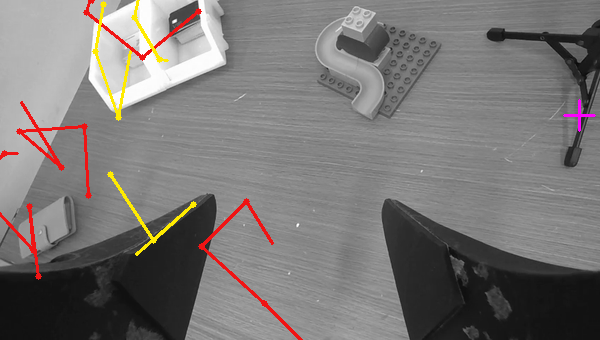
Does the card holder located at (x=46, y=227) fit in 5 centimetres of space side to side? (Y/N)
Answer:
N
